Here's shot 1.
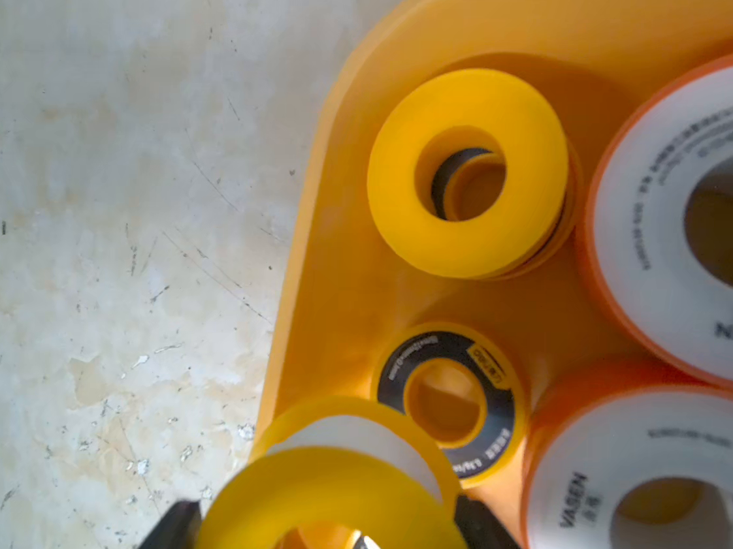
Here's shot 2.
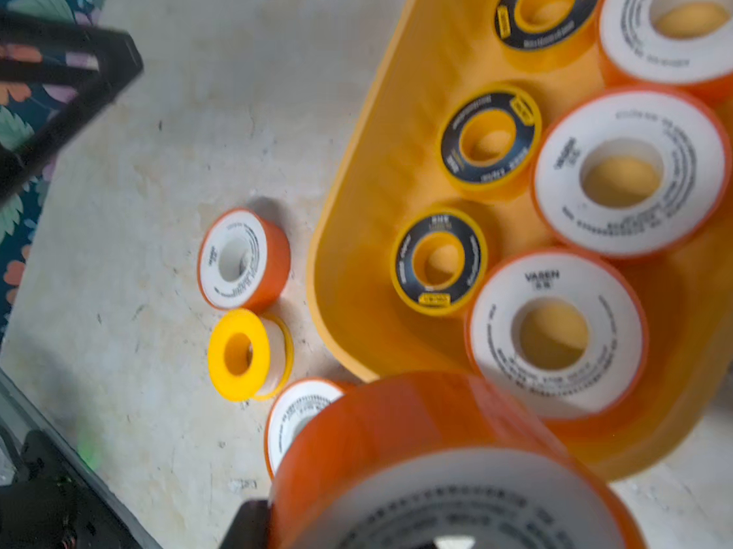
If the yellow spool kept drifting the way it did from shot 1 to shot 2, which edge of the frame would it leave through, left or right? left
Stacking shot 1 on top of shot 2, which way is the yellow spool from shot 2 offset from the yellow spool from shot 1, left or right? left
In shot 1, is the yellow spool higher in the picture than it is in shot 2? yes
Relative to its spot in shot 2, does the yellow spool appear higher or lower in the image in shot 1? higher
